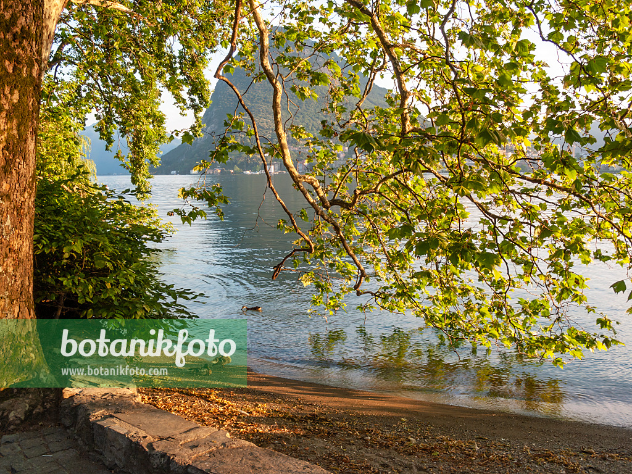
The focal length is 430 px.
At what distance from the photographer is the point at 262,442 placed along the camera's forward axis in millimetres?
4285

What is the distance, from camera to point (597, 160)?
5.63 meters

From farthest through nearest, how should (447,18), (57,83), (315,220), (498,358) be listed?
(498,358), (57,83), (315,220), (447,18)

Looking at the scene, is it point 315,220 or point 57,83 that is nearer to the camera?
point 315,220

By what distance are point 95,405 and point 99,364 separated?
35.6 inches

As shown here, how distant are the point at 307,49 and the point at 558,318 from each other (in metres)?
5.71

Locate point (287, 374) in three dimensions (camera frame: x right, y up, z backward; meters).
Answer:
(-0.68, -3.25, -10.09)

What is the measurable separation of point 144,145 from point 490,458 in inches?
384

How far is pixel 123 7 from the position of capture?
259 inches

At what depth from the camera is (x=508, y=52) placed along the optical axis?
16.7ft

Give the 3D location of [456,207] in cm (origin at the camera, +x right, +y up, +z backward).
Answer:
(128, 27, -391)

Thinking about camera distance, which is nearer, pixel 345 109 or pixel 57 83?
pixel 345 109

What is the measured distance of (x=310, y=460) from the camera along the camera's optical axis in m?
4.00

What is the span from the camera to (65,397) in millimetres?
4297

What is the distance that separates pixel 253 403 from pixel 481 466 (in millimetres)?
3098

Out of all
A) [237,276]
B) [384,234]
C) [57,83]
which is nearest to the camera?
[384,234]

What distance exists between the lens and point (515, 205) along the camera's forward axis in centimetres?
528

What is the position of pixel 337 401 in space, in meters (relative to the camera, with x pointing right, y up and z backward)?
(0.39, -3.00, -7.81)

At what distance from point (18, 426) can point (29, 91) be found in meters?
3.20

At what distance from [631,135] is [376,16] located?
3.41m

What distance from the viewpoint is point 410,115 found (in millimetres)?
6332

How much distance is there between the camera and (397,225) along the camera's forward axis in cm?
1403

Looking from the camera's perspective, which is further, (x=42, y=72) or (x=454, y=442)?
(x=454, y=442)
